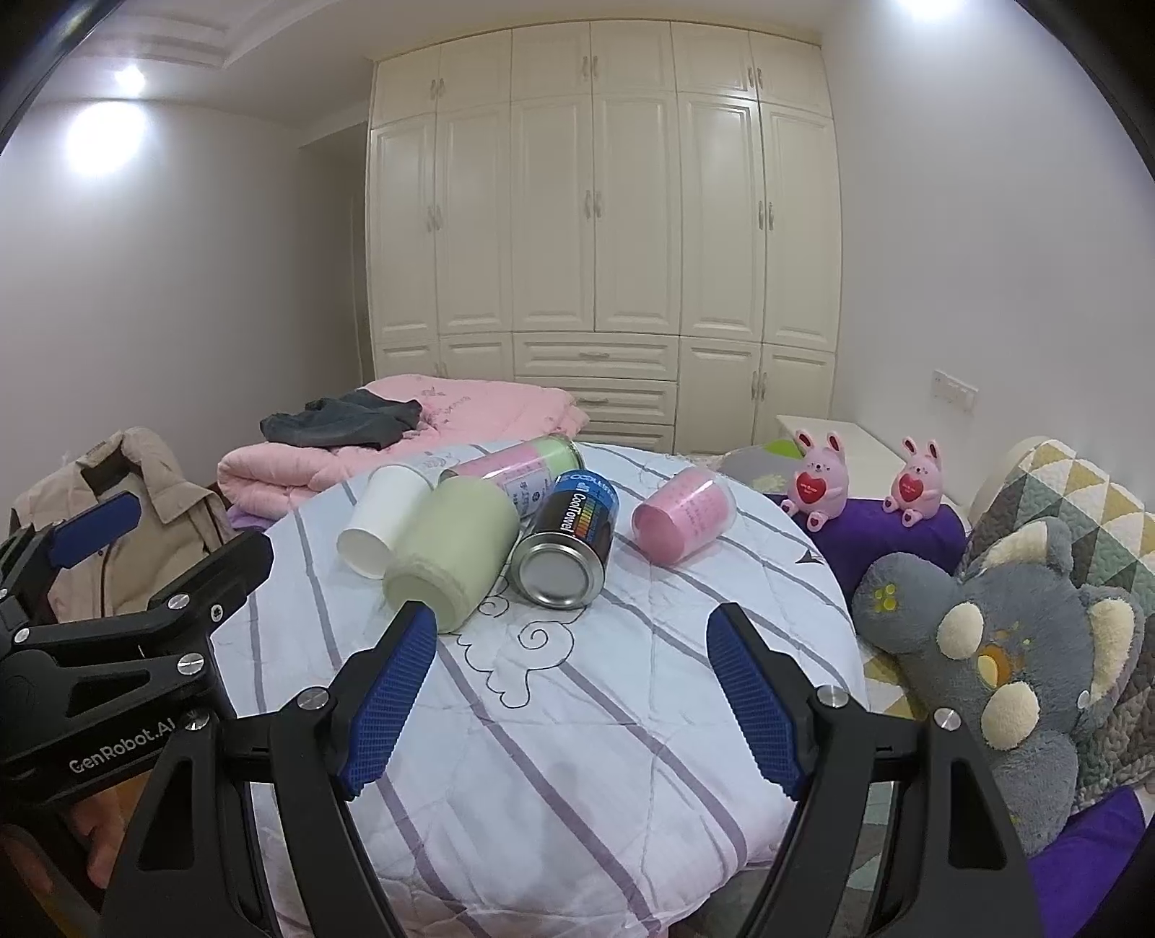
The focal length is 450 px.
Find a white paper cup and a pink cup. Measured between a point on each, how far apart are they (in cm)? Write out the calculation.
White paper cup: at (395, 493), depth: about 35.2 cm
Pink cup: at (691, 509), depth: about 34.0 cm
Gap in the image plane: about 24.1 cm
Depth gap = 35.2 - 34.0 = 1.2 cm
Straight-line distance = sqrt(gap in the image plane^2 + depth gap^2) = sqrt(24.1^2 + 1.2^2) = 24.1 cm
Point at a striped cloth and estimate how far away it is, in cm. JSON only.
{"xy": [571, 783], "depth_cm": 18.0}
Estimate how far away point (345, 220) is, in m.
2.909
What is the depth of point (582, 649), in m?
0.268
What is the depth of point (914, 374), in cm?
115.0
